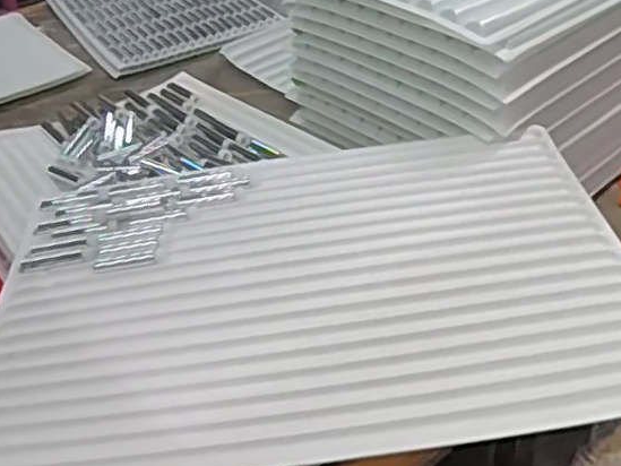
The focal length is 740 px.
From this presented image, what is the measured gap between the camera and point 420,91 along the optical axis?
76.5cm

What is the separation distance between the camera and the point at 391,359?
55.2 centimetres

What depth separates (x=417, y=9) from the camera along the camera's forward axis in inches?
27.07

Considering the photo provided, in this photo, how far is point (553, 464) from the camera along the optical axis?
869 millimetres

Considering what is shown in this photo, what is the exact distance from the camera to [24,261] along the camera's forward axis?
65.4 cm

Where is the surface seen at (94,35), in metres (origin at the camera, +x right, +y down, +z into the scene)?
(-0.399, -0.365, 1.317)

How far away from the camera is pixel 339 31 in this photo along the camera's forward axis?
816 millimetres

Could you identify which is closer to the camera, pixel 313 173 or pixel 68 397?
pixel 68 397

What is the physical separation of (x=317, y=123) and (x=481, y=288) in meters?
0.413

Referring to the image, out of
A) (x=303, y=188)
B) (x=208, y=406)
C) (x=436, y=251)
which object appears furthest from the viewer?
(x=303, y=188)

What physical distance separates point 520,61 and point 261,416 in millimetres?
388

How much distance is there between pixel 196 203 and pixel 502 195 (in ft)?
0.907

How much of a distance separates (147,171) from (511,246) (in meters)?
0.367

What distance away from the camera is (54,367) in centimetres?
57.3

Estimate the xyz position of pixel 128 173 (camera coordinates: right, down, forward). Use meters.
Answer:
(-0.190, -0.064, 0.769)

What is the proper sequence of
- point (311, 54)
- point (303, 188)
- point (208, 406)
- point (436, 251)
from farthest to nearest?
1. point (311, 54)
2. point (303, 188)
3. point (436, 251)
4. point (208, 406)

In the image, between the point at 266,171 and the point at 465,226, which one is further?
the point at 266,171

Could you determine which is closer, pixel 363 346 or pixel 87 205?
pixel 363 346

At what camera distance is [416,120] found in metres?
0.789

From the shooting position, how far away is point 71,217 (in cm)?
69.6

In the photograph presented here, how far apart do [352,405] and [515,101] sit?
0.331 metres

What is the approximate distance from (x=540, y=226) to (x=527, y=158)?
0.091 metres

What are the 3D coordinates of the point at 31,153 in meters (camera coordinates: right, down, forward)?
(-0.324, -0.094, 0.846)
